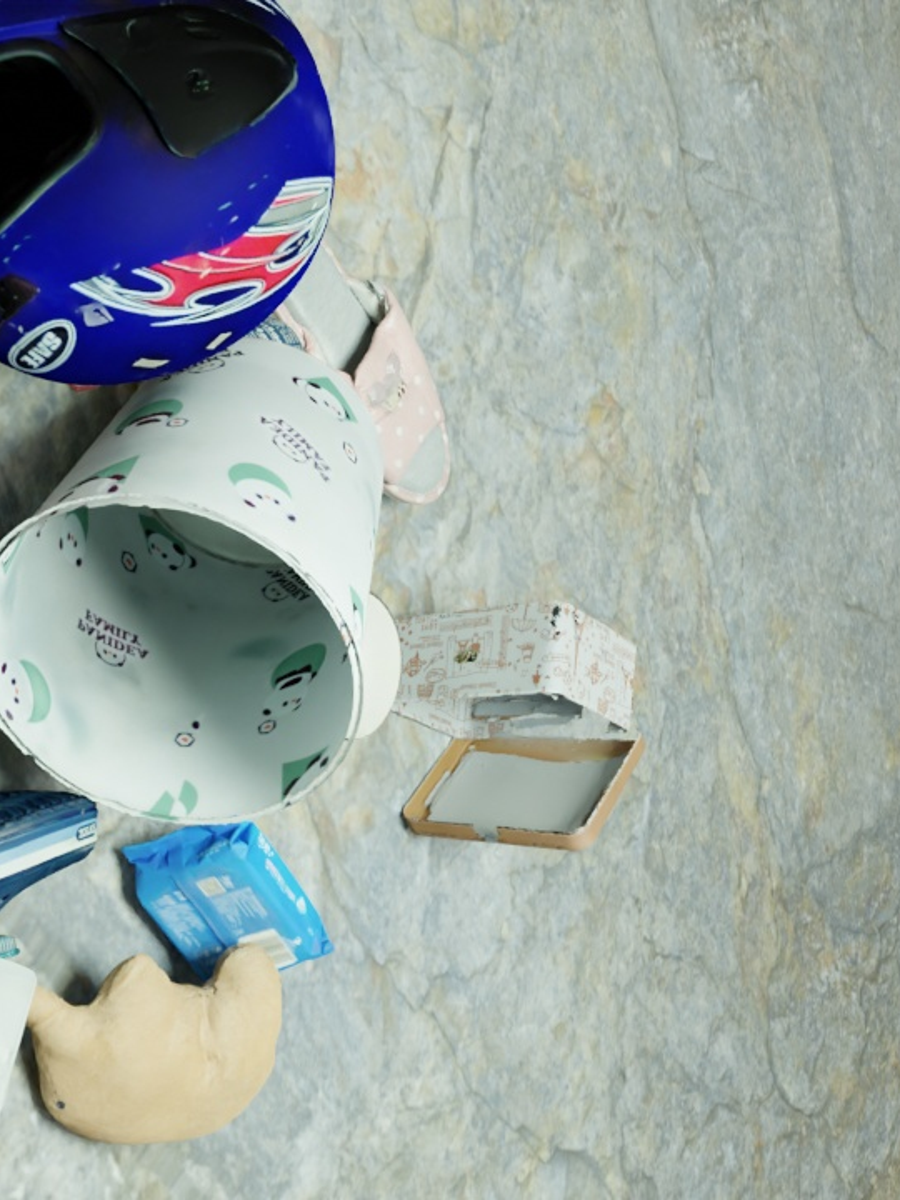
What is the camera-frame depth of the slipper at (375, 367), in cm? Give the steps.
Edges: (310, 268), (447, 484)
True span across the line of sight ≈ 20.2 cm
Apparent span = √((447 − 310)² + (484 − 268)²) = 256 px
Focal length ≈ 1530 px
Depth = focal length × true span / apparent span = 1530 × 20.2 / 256 = 120.7 cm
